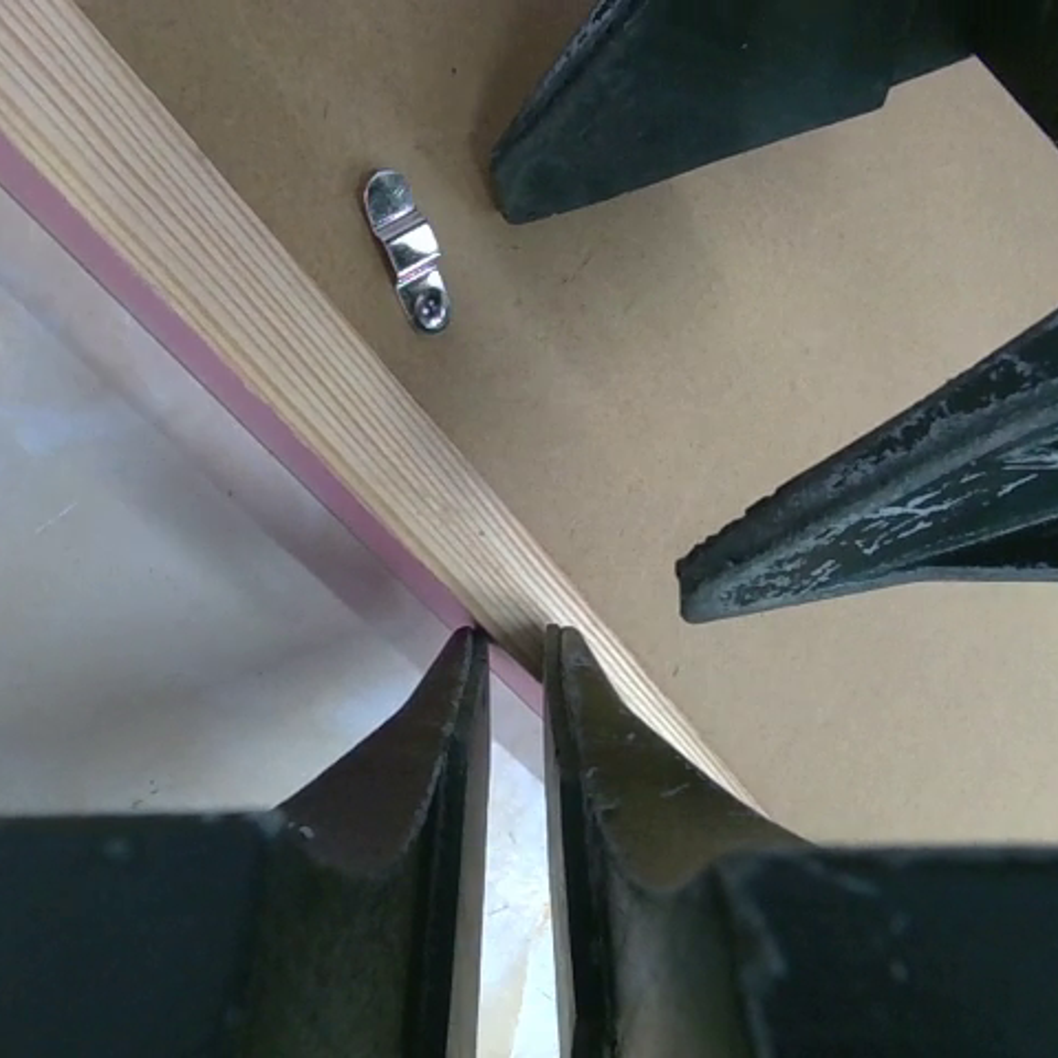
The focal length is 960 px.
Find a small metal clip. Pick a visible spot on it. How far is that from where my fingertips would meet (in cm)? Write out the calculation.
Where the fingertips would meet: pixel (516, 653), depth ≈ 14.9 cm
Small metal clip: pixel (400, 225), depth ≈ 13.3 cm
Ahead = object depth - fingertip depth = 13.3 - 14.9 = -1.6 cm
Right of the fingertips ≈ -1.6 cm
Down from the fingertips ≈ -6.2 cm
Distance = √(ahead² + right² + down²) = √((-1.6)² + (-1.6)² + (-6.2)²) = 6.6 cm
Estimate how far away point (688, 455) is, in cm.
18.1
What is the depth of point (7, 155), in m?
0.099
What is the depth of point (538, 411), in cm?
15.8
